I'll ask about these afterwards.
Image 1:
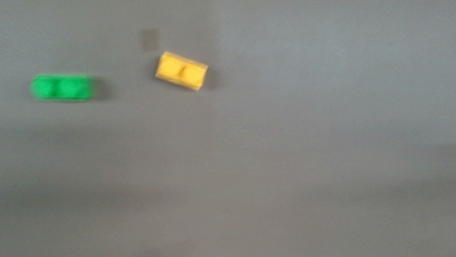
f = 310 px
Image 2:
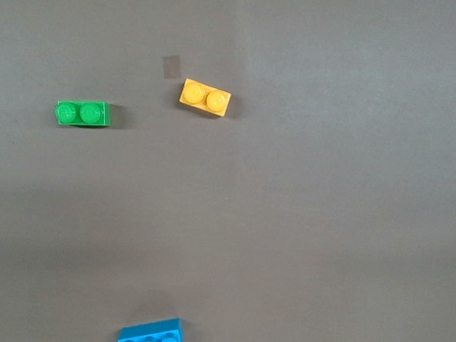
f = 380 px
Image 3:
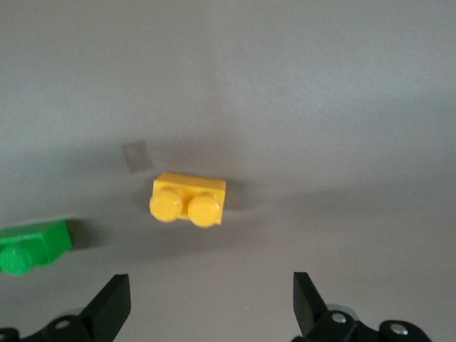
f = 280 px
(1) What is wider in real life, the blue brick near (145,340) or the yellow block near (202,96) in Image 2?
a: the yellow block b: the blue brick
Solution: b
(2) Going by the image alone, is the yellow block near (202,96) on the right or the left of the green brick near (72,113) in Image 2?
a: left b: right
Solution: b
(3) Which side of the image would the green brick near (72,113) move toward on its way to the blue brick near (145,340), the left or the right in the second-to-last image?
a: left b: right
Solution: b
